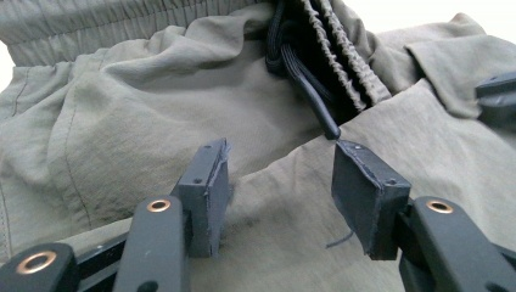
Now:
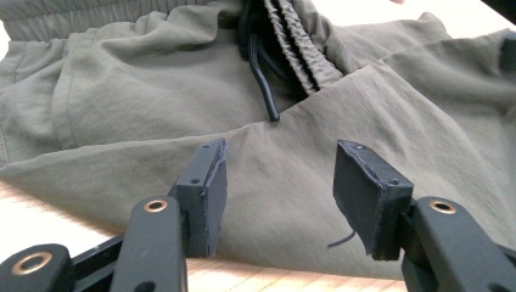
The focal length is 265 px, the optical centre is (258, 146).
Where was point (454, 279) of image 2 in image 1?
on the gripper
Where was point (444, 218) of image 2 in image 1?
on the gripper
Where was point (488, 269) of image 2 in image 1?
on the gripper
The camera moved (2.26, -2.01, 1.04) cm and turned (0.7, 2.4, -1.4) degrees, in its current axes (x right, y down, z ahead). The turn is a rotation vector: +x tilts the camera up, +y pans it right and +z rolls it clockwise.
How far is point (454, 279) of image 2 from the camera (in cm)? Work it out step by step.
Same point in image 1: it moves with the camera, so can't triangulate
Depth by eye: about 4.6 cm
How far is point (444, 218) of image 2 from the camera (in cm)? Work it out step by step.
Same point in image 1: it moves with the camera, so can't triangulate
Depth by eye: about 5.9 cm
